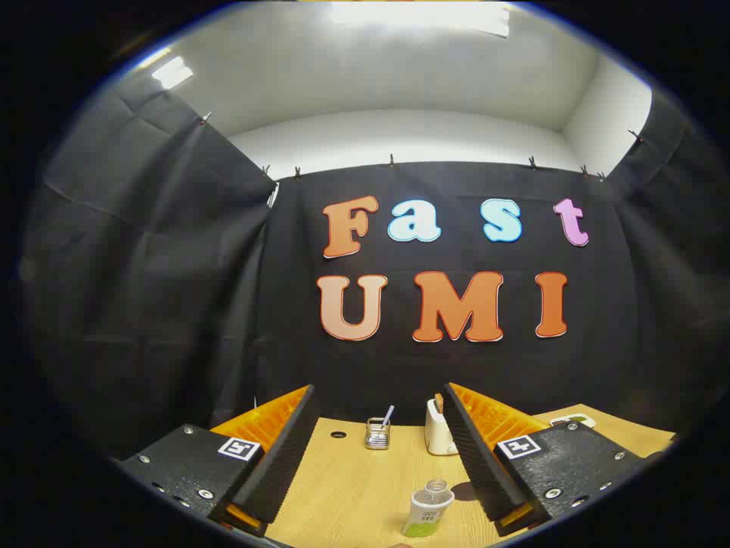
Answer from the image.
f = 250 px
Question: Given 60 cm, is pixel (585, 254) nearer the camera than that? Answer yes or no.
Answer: No

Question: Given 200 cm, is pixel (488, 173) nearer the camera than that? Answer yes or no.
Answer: Yes

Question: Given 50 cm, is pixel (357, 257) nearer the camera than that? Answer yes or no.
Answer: No

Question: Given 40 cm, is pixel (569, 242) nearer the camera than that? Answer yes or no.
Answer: No

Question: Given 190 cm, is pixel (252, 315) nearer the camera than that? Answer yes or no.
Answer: Yes

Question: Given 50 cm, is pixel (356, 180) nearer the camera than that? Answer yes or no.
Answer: No

